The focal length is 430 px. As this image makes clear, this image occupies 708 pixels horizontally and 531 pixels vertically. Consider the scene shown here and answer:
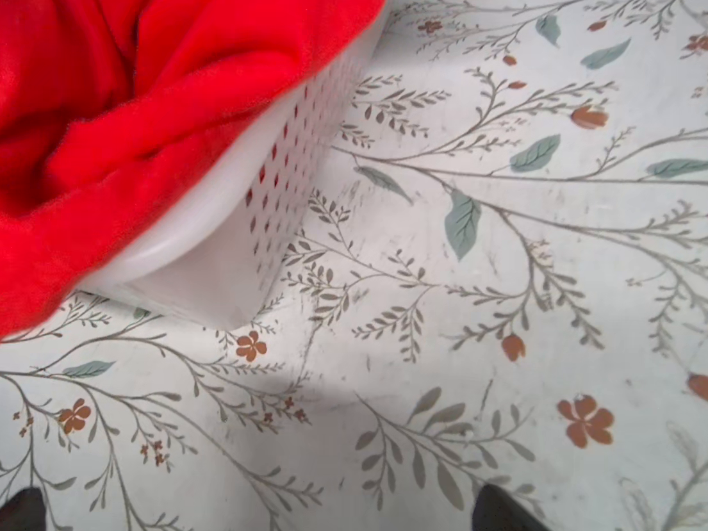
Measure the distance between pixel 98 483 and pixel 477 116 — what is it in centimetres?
26.0

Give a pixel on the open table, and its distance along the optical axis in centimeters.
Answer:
(573, 293), 19.8 centimeters

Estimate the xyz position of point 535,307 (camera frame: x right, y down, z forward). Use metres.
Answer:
(0.070, 0.016, 0.196)

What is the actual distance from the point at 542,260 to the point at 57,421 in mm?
233

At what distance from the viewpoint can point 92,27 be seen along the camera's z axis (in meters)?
0.094

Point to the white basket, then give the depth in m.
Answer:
(280, 194), 0.174 m

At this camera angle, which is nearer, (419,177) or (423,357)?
(423,357)

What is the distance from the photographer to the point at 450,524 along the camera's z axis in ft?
0.508

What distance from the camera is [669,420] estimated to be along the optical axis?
17.0 centimetres

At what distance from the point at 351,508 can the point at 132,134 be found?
0.137 metres

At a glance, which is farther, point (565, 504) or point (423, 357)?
point (423, 357)

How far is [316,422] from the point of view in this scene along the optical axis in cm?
17.5

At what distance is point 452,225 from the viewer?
0.224 m

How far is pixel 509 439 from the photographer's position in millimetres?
169

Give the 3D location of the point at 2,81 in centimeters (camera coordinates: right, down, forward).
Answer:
(-7.2, -3.6, 7.5)

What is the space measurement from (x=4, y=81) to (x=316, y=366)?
14.7 cm

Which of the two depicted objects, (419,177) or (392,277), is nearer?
(392,277)

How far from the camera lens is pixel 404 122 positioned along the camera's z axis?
27.0 cm

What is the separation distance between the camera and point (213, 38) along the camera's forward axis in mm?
93
